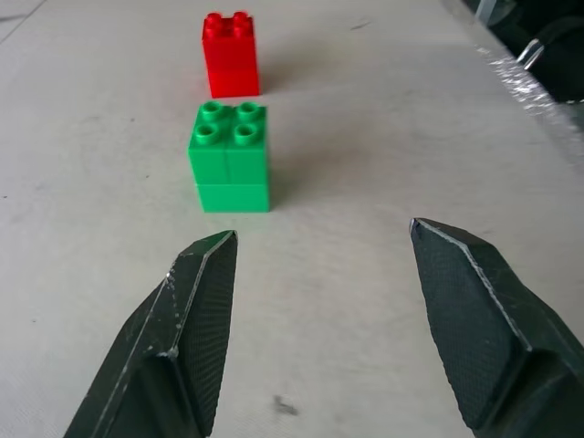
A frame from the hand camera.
Q1. Give me the range from the camera to the point at 198,323.
A1. 6.8 centimeters

Q2. Which is closer to where the photo was taken from, the point at 155,186 or the point at 205,375?
A2. The point at 205,375

Q3. Is the point at 338,68 at a shallower depth than the point at 203,40? Yes or no?
A3. No

Q4. What margin of depth does the point at 48,34 have over the point at 50,161?
A4. 9.5 centimeters

Q5. how far between the point at 155,186 and the point at 50,161
A5. 6.6 centimeters

